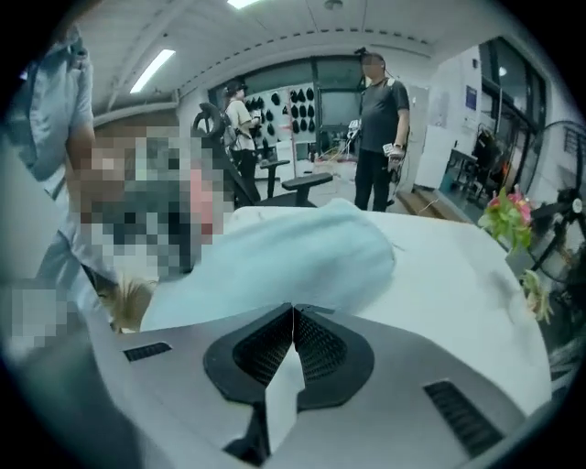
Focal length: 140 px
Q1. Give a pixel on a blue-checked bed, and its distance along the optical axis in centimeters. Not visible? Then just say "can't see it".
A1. can't see it

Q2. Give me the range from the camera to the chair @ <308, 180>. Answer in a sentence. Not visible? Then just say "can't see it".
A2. That's 57.6 cm.

